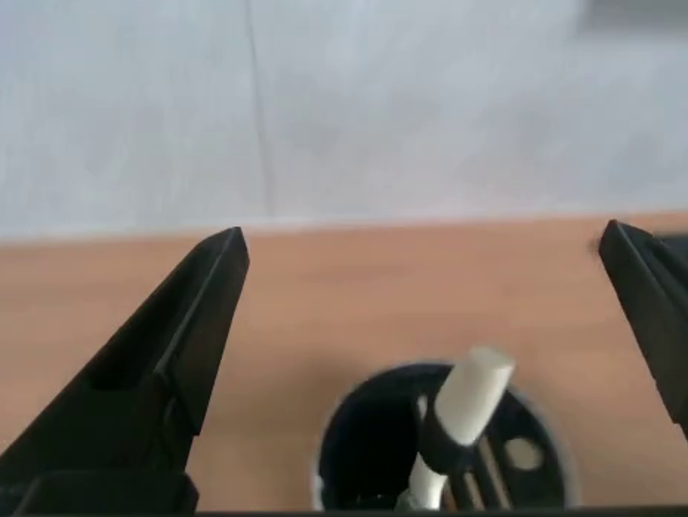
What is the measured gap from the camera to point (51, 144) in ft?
2.23

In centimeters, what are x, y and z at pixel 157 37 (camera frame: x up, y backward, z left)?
(26.9, -60.6, 22.6)

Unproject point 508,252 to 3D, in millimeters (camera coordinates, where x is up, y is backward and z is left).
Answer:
(9, -752, -266)

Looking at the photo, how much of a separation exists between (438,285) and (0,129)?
617mm

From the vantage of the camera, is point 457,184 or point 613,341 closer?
point 613,341

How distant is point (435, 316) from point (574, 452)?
0.760 feet

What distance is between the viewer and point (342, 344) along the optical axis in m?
0.59

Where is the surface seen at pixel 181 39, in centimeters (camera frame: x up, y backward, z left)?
(27.0, -61.0, 19.9)

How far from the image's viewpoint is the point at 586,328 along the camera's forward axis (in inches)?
24.74

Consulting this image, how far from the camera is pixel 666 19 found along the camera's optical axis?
0.60m

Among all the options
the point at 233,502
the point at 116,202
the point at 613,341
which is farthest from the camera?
the point at 116,202

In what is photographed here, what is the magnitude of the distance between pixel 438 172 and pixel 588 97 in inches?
9.94

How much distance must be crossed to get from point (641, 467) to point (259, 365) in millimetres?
431

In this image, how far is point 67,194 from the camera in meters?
0.73

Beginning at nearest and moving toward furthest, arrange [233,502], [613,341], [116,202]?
[233,502], [613,341], [116,202]

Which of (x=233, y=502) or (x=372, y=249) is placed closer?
(x=233, y=502)

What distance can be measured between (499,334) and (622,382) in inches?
6.30

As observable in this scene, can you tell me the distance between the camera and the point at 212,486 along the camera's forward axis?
447 mm

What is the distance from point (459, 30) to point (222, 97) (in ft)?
1.08

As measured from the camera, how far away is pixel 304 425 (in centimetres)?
49.8

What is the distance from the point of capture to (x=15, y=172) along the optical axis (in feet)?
2.30

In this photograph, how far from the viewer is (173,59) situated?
2.047 feet

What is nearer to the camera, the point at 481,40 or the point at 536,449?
the point at 536,449
